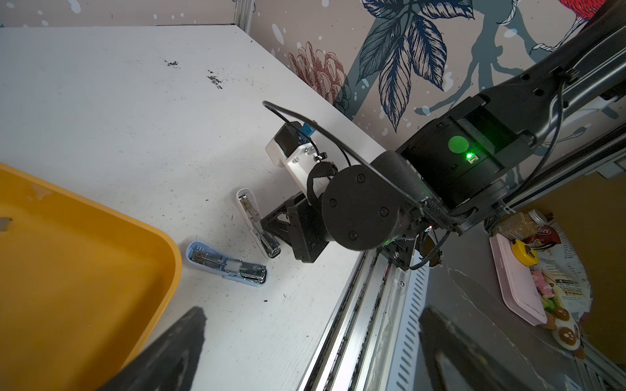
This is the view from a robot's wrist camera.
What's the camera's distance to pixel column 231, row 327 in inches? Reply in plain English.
It's roughly 10.5 in from the lens.
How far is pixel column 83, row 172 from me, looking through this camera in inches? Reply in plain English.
I'd estimate 11.8 in.
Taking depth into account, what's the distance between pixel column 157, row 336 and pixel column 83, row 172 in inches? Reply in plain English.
Looks like 9.1 in.
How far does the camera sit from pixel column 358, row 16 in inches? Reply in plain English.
That's 23.5 in.
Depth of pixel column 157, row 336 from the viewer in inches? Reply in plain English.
It's 9.4 in away.
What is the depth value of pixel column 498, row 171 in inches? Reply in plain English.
Somewhere near 6.7 in.
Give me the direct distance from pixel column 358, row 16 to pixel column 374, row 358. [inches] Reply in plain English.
Roughly 28.6 in in a straight line.
